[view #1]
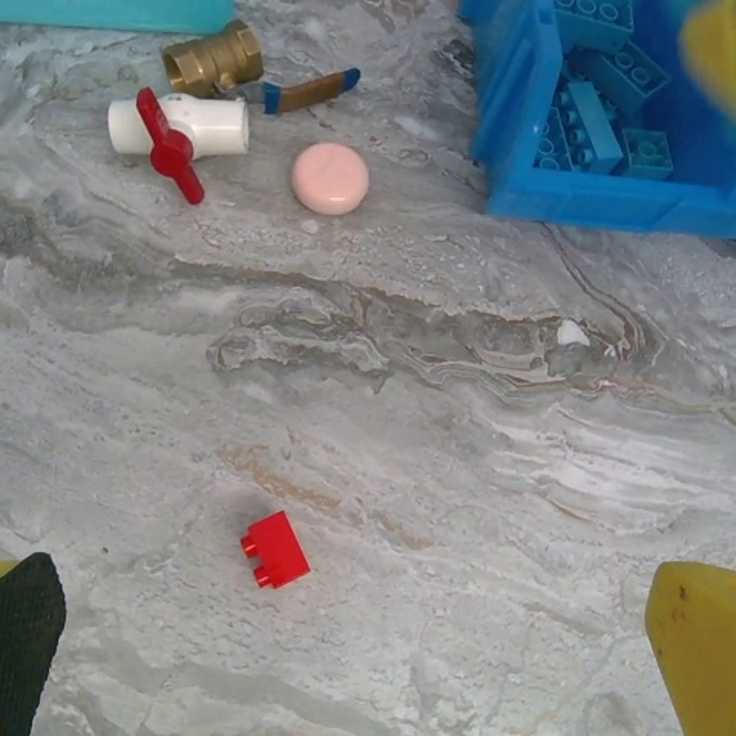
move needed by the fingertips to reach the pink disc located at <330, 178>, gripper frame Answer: Left: 11 mm, then up: 17 mm, then forward: 320 mm.
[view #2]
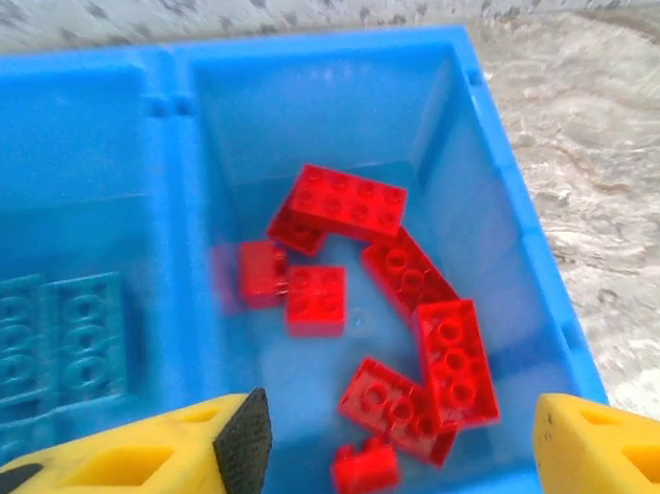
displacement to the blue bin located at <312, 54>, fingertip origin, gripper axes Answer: Left: 43 mm, then up: 55 mm, then forward: 183 mm.
